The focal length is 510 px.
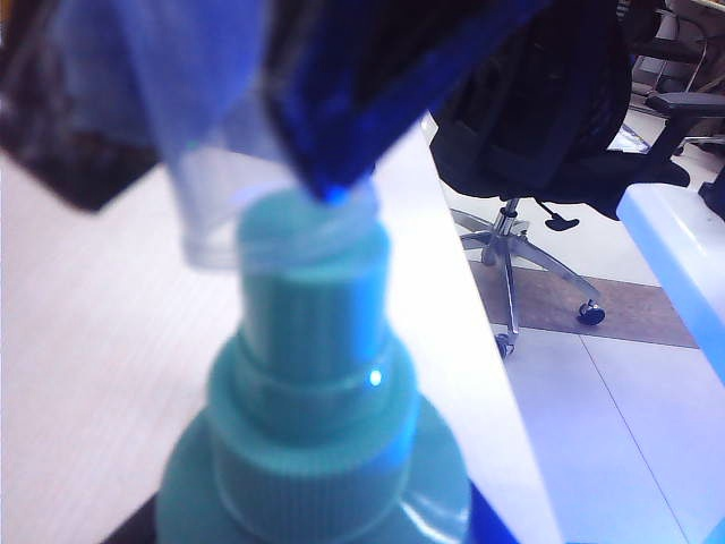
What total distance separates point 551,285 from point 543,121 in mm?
665

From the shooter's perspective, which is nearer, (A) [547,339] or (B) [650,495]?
(B) [650,495]

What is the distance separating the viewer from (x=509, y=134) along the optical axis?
108.4 cm

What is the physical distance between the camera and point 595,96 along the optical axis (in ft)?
3.171

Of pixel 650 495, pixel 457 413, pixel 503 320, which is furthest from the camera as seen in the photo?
pixel 503 320

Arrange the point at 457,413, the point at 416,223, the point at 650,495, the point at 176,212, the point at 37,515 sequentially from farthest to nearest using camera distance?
the point at 650,495, the point at 416,223, the point at 176,212, the point at 457,413, the point at 37,515

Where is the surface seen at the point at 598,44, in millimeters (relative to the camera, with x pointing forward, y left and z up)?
(894, -392, 396)

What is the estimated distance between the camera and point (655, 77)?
3083 mm

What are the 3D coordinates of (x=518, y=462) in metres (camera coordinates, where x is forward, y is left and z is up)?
(0.177, -0.050, -0.065)

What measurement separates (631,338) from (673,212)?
1.164 metres

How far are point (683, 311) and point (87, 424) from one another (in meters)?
0.327

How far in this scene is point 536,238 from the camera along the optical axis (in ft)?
5.653

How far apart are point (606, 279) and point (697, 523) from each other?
30.72 inches

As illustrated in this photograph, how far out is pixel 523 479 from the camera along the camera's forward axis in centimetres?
17.2

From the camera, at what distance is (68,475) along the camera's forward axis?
0.141 m

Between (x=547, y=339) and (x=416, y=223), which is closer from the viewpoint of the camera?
(x=416, y=223)

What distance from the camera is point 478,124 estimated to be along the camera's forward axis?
3.736 ft

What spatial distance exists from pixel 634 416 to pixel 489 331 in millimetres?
1157

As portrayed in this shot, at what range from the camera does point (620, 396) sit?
48.85 inches

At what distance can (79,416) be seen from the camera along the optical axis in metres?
0.156

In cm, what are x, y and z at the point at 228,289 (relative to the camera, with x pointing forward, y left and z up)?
(21.5, 6.0, -0.7)

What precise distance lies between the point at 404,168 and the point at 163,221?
0.168 m

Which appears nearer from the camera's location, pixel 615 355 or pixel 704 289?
pixel 704 289
